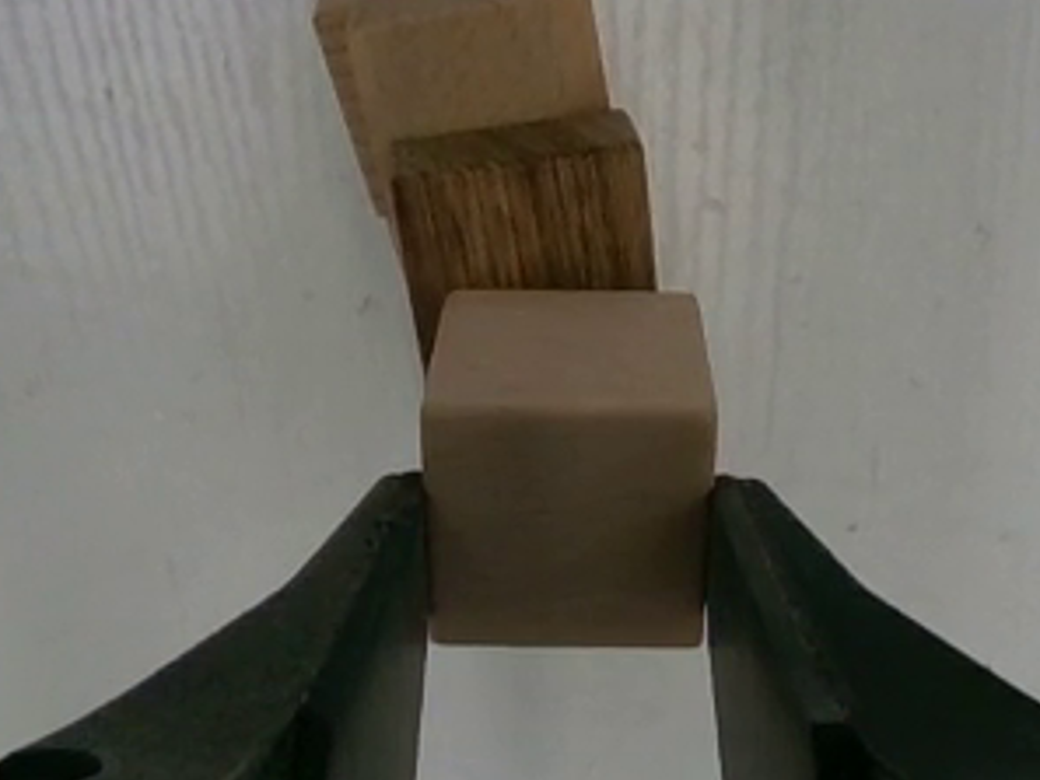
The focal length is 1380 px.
Side to side, the width of the small pale block located at (569, 403) is about 2.9 cm.
The distance between the lens and the small pale block located at (569, 403) is 13.9 cm.
